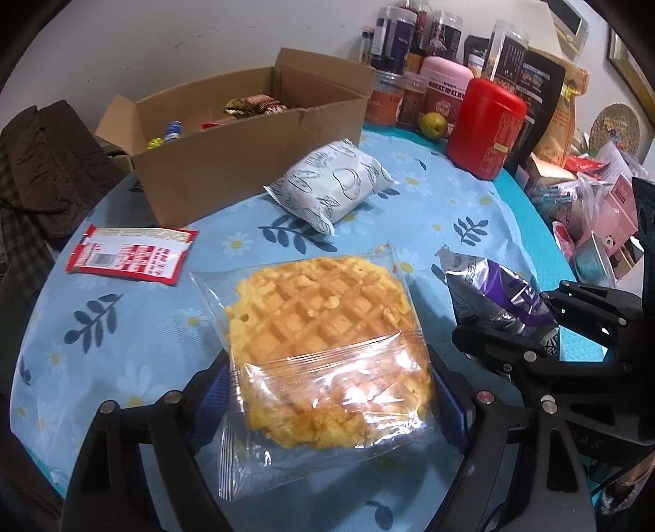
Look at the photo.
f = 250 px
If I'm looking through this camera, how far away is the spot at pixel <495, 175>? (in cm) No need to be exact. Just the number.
31
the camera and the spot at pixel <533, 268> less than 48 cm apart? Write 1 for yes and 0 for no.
1
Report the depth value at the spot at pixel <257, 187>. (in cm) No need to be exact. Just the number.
22
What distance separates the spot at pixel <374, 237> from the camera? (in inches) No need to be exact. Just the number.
8
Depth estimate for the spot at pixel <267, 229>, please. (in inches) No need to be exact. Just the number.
8
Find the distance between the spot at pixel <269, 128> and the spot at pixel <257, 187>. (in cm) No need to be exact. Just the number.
6
